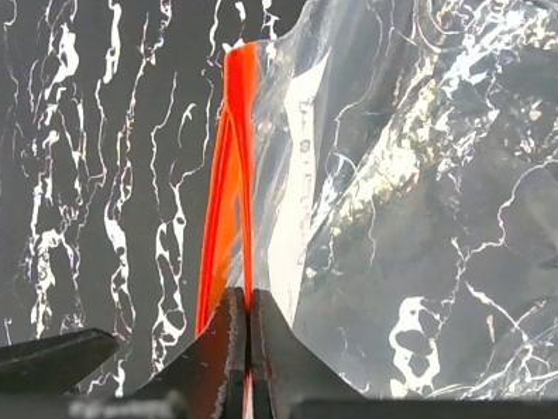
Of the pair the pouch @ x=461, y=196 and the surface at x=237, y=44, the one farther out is the surface at x=237, y=44.
